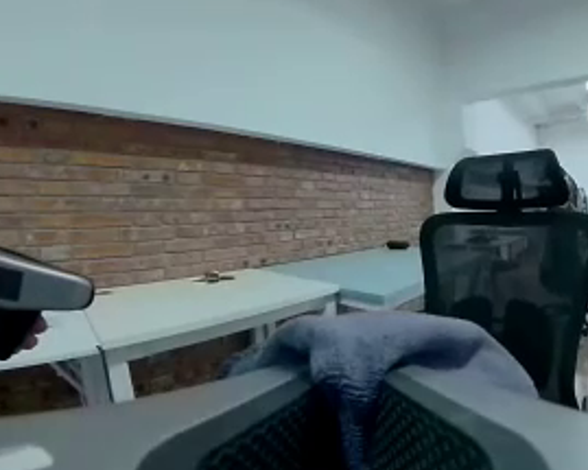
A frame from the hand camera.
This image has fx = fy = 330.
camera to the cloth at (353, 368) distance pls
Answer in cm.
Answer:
Close to 9.1 centimeters.
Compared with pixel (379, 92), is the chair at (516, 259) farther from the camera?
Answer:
no
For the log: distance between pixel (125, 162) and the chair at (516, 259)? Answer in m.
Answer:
Straight line: 1.446 meters.
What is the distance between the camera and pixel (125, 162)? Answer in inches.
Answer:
The depth is 51.4 inches.
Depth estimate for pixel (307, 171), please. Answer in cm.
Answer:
194.7 centimeters or so.
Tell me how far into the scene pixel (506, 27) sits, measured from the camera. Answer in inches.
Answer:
Pixel (506, 27) sits about 89.5 inches away.
